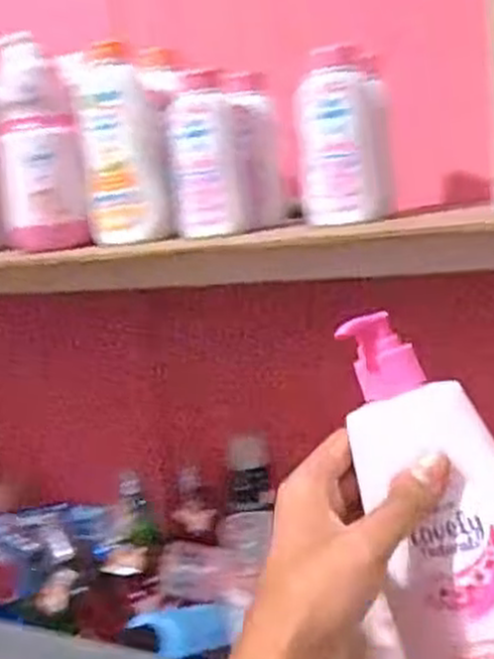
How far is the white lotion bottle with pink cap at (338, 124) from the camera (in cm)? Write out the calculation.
Edge pixels: (333, 44), (351, 223)
Physical size ≈ 13.0 cm
Size in pixels = √((351 − 333)² + (223 − 44)²) = 180 px
Focal length ≈ 770 px
Distance from the camera = focal length × physical size / size in pixels = 770 × 13.0 / 180 = 55.6 cm
